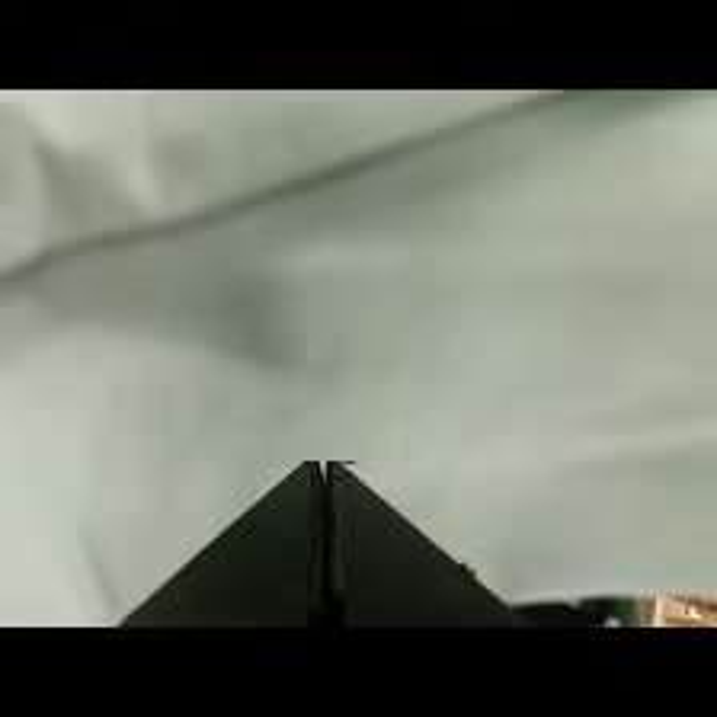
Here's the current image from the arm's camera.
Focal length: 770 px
### distance from camera to the surface at column 542, row 289?
(A) 6 cm
(B) 10 cm
(C) 19 cm
(D) 34 cm
D

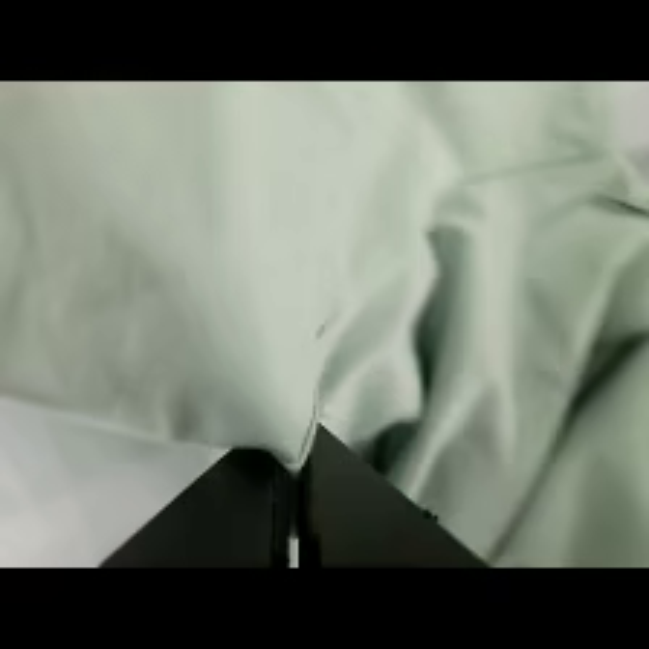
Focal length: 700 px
### distance from camera to the surface at column 56, row 534?
(A) 36 cm
(B) 20 cm
B

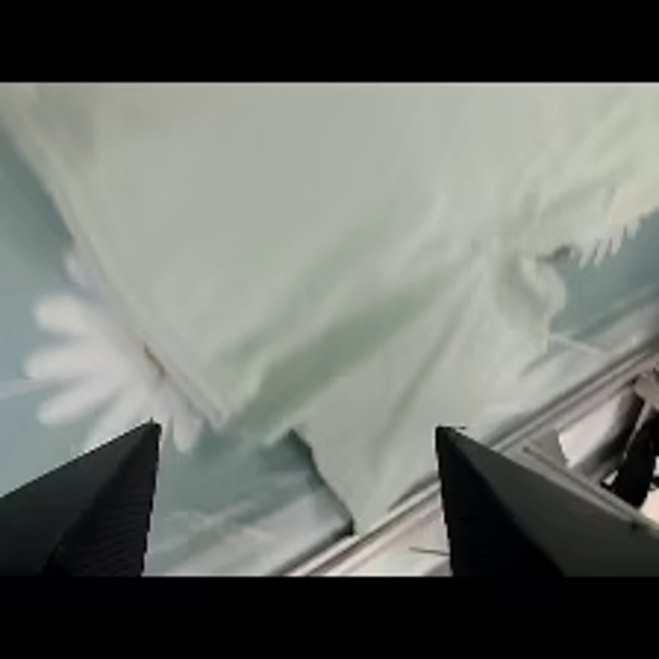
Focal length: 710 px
### distance from camera to the surface at column 207, row 325?
(A) 110 cm
(B) 14 cm
(C) 27 cm
(D) 55 cm
C

